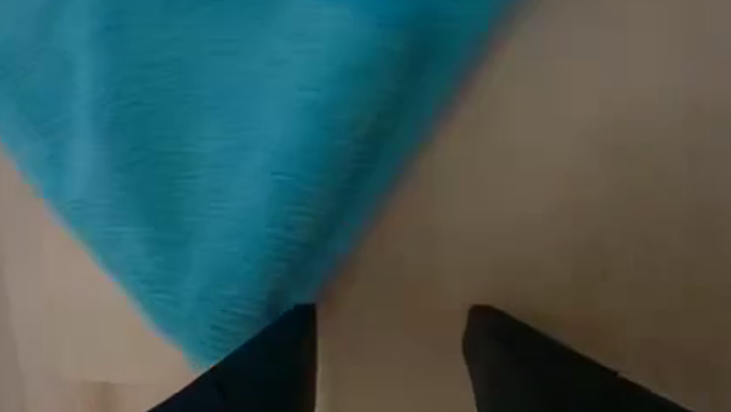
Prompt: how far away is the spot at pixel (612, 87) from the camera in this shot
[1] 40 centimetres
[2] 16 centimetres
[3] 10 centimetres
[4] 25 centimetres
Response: 3

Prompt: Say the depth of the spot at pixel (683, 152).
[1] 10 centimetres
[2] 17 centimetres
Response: 1

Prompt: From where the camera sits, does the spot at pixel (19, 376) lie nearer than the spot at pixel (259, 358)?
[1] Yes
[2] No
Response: 2

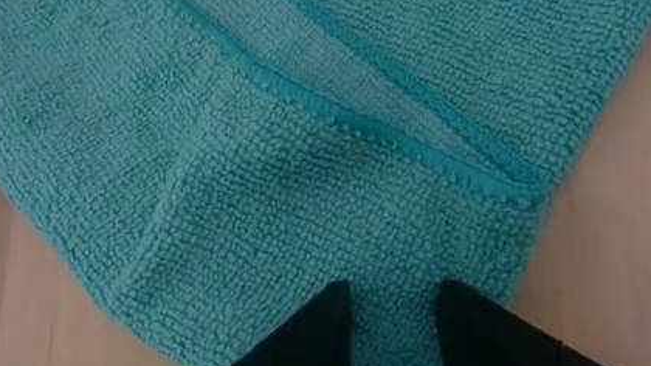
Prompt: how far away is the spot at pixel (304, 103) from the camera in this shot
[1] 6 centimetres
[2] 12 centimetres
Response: 2

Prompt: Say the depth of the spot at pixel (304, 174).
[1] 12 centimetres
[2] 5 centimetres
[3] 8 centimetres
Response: 1

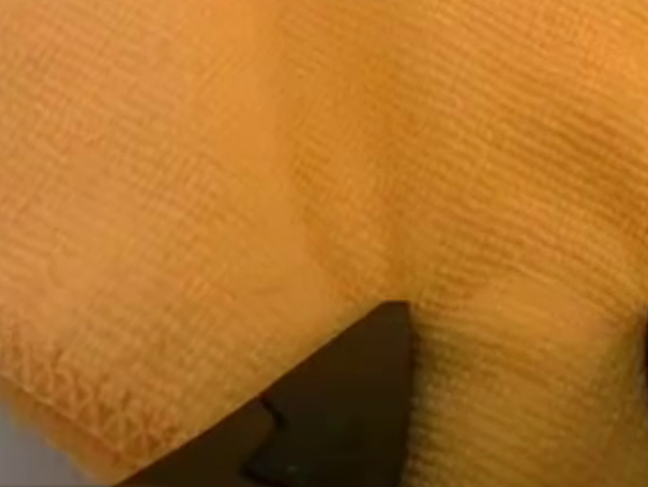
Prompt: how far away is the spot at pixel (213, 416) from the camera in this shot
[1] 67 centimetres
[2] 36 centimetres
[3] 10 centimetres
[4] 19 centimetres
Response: 3

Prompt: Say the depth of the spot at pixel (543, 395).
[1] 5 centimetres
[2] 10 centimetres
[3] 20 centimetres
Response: 2

